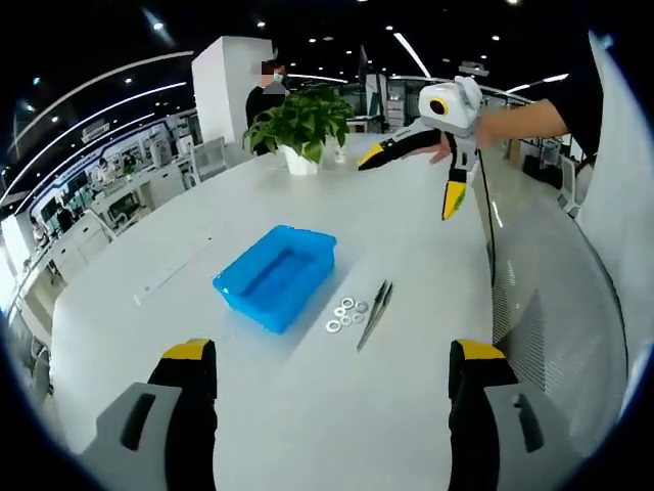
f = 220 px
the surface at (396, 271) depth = 33.7 centimeters
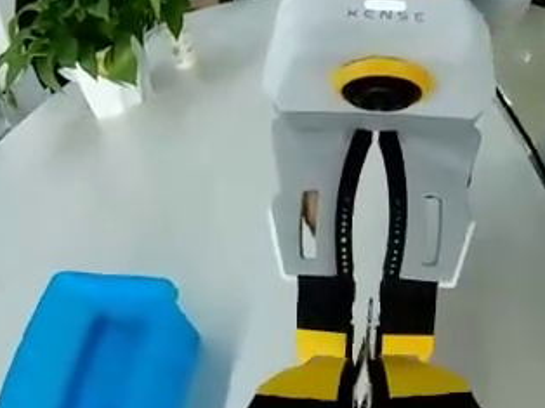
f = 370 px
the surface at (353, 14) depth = 7.7 centimeters
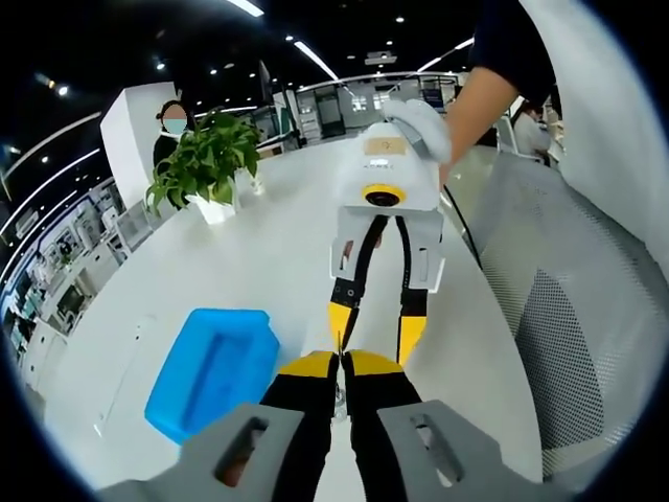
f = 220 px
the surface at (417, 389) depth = 16.7 centimeters
